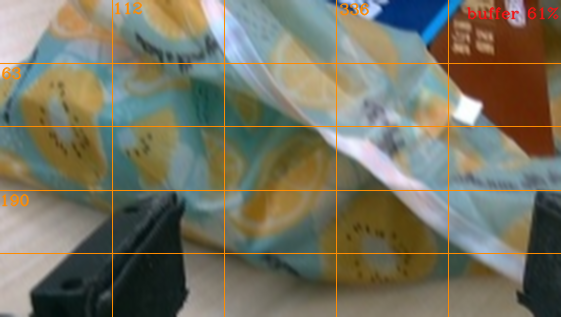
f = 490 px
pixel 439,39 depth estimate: 217 millimeters
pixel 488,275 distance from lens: 202 millimeters
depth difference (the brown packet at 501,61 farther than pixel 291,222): 40 millimeters
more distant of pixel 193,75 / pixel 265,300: pixel 265,300
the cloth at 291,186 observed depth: 172 millimeters
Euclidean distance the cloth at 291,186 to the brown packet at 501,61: 115 millimeters
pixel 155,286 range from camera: 85 millimeters
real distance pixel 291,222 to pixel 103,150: 70 millimeters
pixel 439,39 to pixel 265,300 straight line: 137 millimeters
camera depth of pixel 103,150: 175 millimeters
